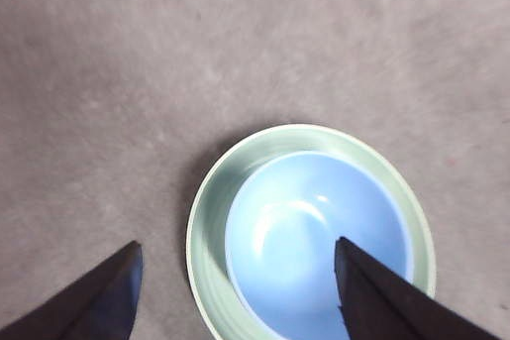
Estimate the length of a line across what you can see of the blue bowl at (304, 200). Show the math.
Physical size: about 13.3 cm
Opposite edges: (254, 313), (374, 178)
Size in pixels = sqrt((374 - 254)^2 + (313 - 178)^2) = 181 px
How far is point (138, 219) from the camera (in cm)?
33.7
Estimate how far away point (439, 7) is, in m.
0.491
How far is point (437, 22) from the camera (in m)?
0.483
